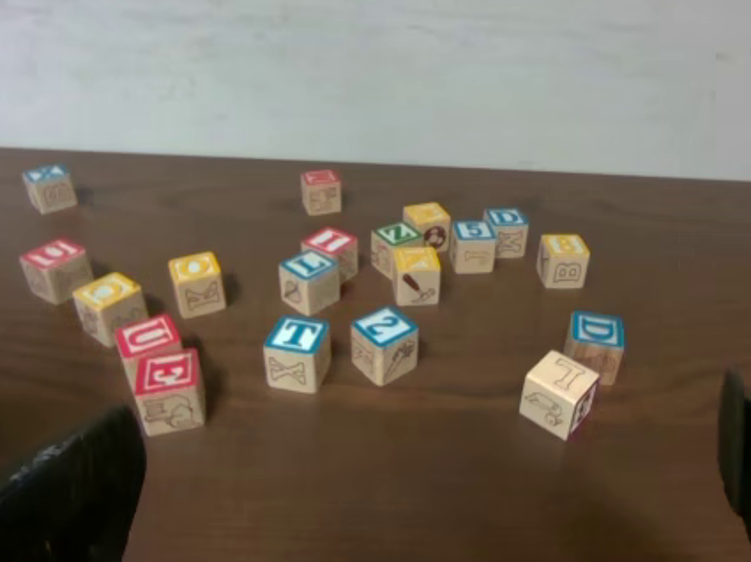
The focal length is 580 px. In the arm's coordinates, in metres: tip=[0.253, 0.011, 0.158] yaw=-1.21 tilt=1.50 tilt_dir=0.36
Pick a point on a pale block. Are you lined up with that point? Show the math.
Pale block: at (297, 347)
Going straight down, the gripper lands: below the picture
Offset right in the picture ≈ -0.070 m
Offset up in the picture ≈ 0.186 m
Picture right, in the arm's axes = (cos(yaw), sin(yaw)) = (cos(-1.21), sin(-1.21)) = (0.353, -0.936)
Picture up, in the arm's axes = (-sin(yaw), cos(yaw)) = (0.936, 0.353)
Move = offset right * picture right + offset up * picture up = -0.070 * (0.353, -0.936) + 0.186 * (0.936, 0.353) = (0.149, 0.131) m
New position = tip + move = (0.253, 0.011) + (0.149, 0.131) = (0.402, 0.142) m
Length of the move = sqrt(0.149^2 + 0.131^2) = 0.198 m
Lined up (within 0.02 m)? 0.198 >= 0.02, so no
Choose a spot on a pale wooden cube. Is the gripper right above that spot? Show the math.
Pale wooden cube: at (561, 384)
Going straight down, the gripper lands: below the picture
Offset right in the picture ≈ 0.073 m
Offset up in the picture ≈ 0.166 m
Picture right, in the arm's axes = (cos(yaw), sin(yaw)) = (cos(-1.21), sin(-1.21)) = (0.353, -0.936)
Picture up, in the arm's axes = (-sin(yaw), cos(yaw)) = (0.936, 0.353)
Move = offset right * picture right + offset up * picture up = 0.073 * (0.353, -0.936) + 0.166 * (0.936, 0.353) = (0.181, -0.010) m
New position = tip + move = (0.253, 0.011) + (0.181, -0.010) = (0.434, 0.001) m
Length of the move = sqrt(0.181^2 + (-0.010)^2) = 0.181 m
Lined up (within 0.02 m)? 0.181 >= 0.02, so no
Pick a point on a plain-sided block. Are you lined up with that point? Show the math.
Plain-sided block: at (57, 265)
Going straight down, the gripper lands: below the picture
Offset right in the picture ≈ -0.244 m
Offset up in the picture ≈ 0.258 m
Picture right, in the arm's axes = (cos(yaw), sin(yaw)) = (cos(-1.21), sin(-1.21)) = (0.353, -0.936)
Picture up, in the arm's axes = (-sin(yaw), cos(yaw)) = (0.936, 0.353)
Move = offset right * picture right + offset up * picture up = -0.244 * (0.353, -0.936) + 0.258 * (0.936, 0.353) = (0.155, 0.319) m
New position = tip + move = (0.253, 0.011) + (0.155, 0.319) = (0.408, 0.330) m
Length of the move = sqrt(0.155^2 + 0.319^2) = 0.355 m
Lined up (within 0.02 m)? 0.355 >= 0.02, so no
